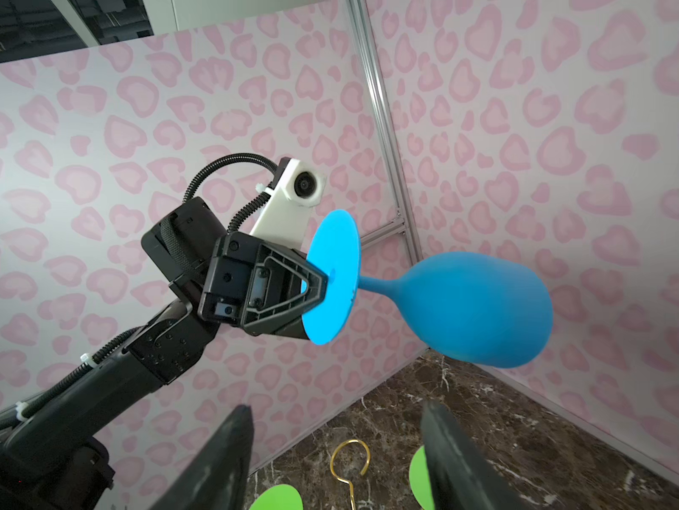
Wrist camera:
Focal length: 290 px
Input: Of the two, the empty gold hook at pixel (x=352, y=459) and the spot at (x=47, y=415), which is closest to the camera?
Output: the spot at (x=47, y=415)
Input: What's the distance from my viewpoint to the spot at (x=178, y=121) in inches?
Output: 24.1 inches
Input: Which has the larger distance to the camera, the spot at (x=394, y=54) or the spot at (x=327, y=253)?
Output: the spot at (x=394, y=54)
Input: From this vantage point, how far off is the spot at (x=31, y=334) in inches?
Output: 21.8 inches
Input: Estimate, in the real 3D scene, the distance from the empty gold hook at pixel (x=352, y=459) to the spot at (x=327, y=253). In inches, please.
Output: 26.1 inches
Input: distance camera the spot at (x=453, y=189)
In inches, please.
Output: 27.2 inches
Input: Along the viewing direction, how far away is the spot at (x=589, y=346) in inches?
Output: 21.3 inches
